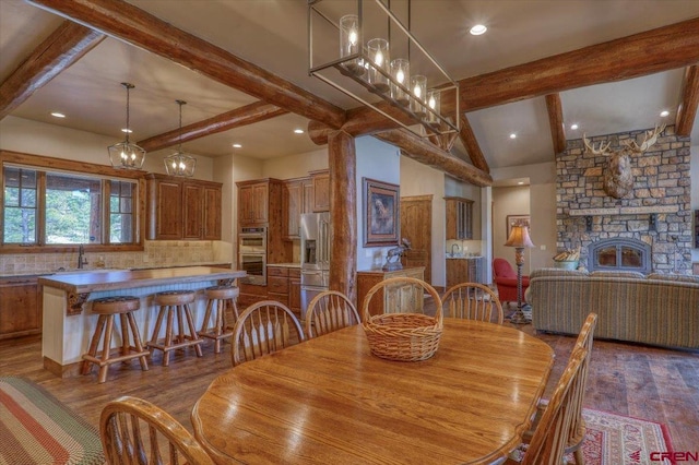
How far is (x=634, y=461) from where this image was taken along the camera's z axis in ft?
6.95

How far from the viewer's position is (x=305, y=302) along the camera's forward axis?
5410 millimetres

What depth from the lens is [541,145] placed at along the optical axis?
7.86 m

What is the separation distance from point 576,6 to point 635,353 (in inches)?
143

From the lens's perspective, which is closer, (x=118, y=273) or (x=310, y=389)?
(x=310, y=389)

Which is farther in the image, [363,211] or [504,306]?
[504,306]

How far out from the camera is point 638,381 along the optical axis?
327 centimetres

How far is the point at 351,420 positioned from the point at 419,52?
3.13 meters

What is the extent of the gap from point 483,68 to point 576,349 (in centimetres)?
312

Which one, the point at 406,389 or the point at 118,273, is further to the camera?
the point at 118,273

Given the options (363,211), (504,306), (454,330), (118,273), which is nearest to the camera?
(454,330)

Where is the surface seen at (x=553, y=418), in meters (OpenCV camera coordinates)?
(0.47, 0.43, 0.86)

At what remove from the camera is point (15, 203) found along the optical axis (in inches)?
196

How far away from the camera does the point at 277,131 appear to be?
5582mm

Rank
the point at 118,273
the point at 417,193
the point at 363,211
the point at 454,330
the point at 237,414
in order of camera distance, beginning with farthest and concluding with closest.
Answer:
the point at 417,193 → the point at 363,211 → the point at 118,273 → the point at 454,330 → the point at 237,414

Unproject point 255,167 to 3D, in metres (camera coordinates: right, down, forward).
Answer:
(-1.89, -1.30, 7.36)

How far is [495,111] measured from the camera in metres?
6.88

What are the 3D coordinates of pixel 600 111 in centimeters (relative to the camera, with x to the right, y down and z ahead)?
(459, -221, 673)

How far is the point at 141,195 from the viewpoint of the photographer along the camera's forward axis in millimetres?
6180

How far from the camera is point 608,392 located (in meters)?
3.04

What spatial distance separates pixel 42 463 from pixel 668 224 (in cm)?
946

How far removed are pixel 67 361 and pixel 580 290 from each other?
5.62 meters

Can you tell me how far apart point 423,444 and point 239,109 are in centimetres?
462
